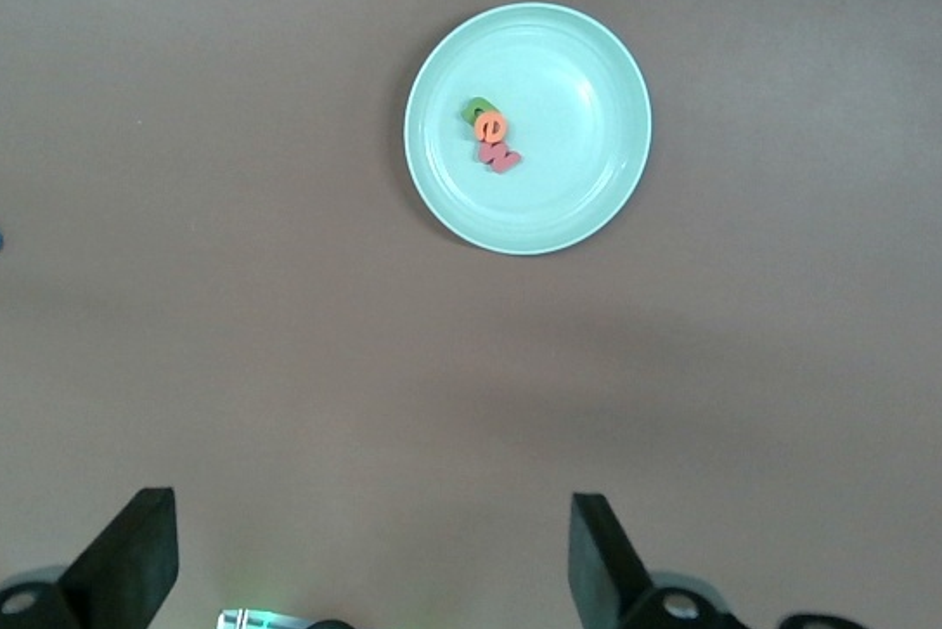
| gripper translation to the blue plate seen at (567, 87) | Right 131 mm / up 158 mm / forward 400 mm |
